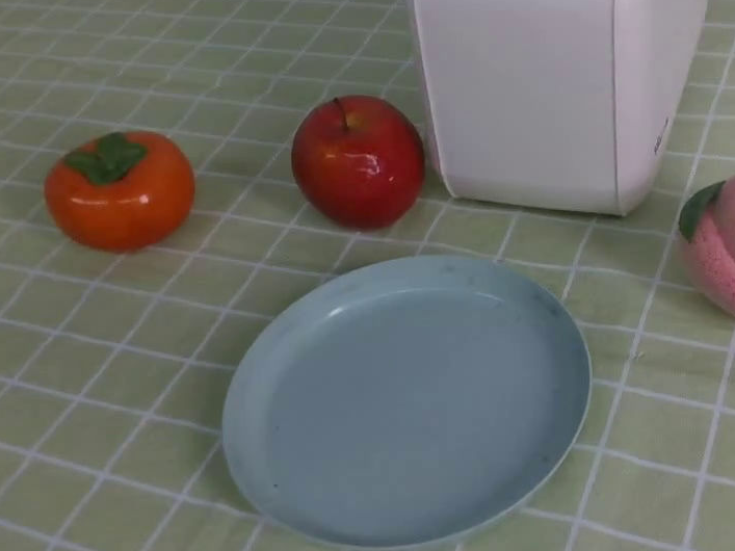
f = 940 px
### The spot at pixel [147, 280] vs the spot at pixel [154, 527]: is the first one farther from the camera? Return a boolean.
true

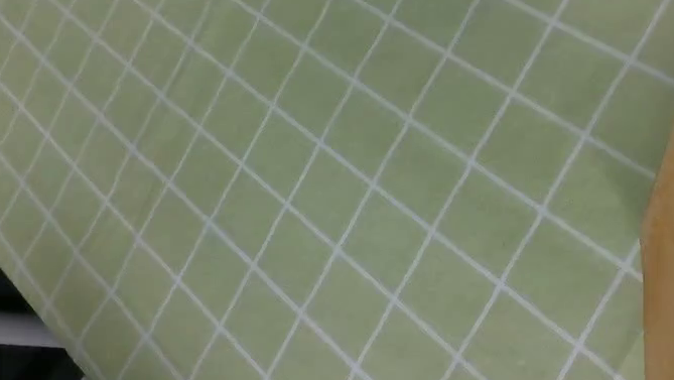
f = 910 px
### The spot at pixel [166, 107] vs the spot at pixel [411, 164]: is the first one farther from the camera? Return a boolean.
true

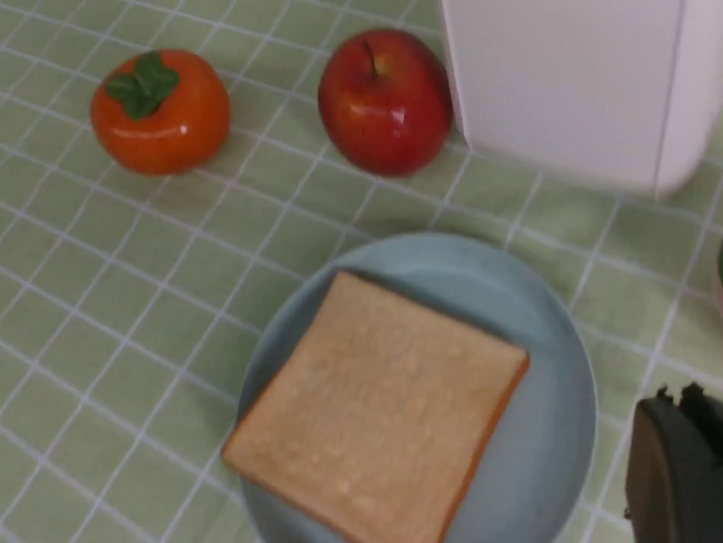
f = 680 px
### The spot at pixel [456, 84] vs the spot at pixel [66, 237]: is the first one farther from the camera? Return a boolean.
false

